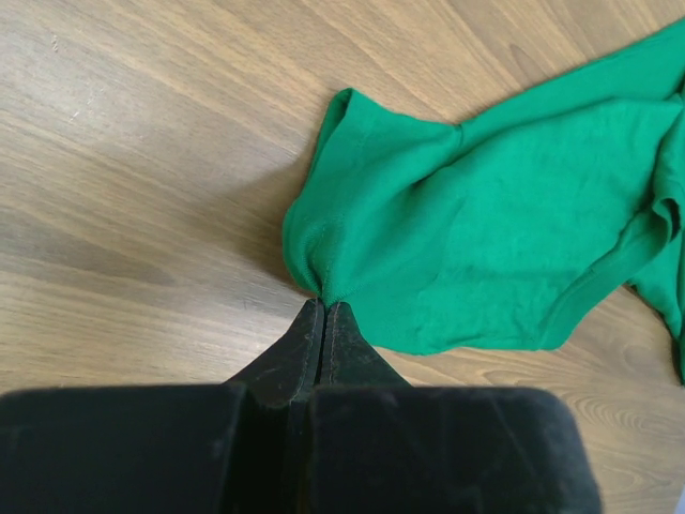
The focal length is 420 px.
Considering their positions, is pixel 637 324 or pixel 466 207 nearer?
pixel 466 207

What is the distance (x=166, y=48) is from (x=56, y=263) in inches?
3.98

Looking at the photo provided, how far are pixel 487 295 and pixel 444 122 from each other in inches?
4.99

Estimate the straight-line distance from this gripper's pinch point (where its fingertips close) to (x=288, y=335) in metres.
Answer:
0.044

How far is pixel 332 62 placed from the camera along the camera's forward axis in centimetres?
21.4

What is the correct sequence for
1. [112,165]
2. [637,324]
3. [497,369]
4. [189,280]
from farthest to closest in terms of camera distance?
1. [637,324]
2. [497,369]
3. [189,280]
4. [112,165]

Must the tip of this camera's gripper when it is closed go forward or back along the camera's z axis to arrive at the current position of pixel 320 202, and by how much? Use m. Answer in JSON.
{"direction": "forward", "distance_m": 0.063}

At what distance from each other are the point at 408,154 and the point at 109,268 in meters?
0.160

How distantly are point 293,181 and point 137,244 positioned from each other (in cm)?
8.0

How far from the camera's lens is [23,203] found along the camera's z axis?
162 millimetres

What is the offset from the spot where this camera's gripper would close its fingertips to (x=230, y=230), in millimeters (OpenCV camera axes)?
(-50, -32, 56)

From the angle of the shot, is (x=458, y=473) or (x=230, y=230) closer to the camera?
(x=458, y=473)

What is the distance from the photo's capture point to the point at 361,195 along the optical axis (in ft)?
0.713

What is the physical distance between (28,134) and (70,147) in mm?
14

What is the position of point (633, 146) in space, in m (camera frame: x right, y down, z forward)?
(0.239, -0.097, 0.345)

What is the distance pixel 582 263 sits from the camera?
0.346m

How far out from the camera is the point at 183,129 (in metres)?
0.185

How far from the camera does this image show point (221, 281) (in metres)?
0.208

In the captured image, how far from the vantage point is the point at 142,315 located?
193 mm

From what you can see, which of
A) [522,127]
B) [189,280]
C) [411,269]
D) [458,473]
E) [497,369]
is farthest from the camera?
[497,369]

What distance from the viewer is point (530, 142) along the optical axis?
28.5 centimetres

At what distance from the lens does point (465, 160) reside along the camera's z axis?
0.258 meters

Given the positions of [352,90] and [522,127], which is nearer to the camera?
[352,90]

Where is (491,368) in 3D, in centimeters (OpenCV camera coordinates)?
(11.7, 8.4, 33.3)

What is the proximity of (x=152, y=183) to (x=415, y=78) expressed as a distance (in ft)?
0.511

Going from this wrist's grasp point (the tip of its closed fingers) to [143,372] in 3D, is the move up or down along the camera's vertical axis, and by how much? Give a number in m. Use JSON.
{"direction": "down", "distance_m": 0.036}

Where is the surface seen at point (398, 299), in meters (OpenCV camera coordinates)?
(0.033, 0.023, 0.261)
